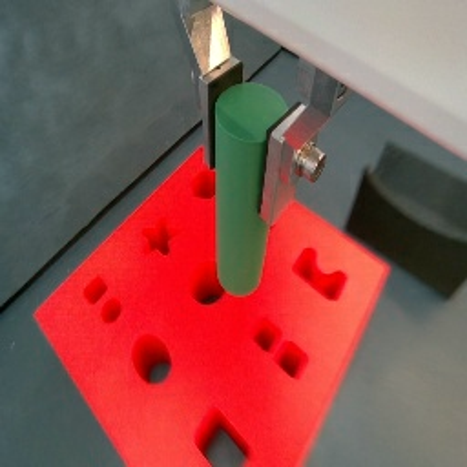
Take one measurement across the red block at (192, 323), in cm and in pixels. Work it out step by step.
Real size ~ 23.6 cm
Edges: (82, 263), (331, 399)
Size in the image = sqrt((331 - 82)**2 + (399 - 263)**2) = 284 px
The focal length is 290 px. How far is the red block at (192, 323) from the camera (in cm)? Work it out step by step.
Distance from the camera = focal length * real size / size in the image = 290 * 23.6 / 284 = 24.1 cm
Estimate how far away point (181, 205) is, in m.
0.306
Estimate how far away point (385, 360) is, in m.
0.266
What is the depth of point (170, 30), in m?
0.421
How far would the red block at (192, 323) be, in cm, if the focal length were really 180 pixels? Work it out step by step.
Distance from the camera = focal length * real size / size in the image = 180 * 23.6 / 284 = 15.0 cm
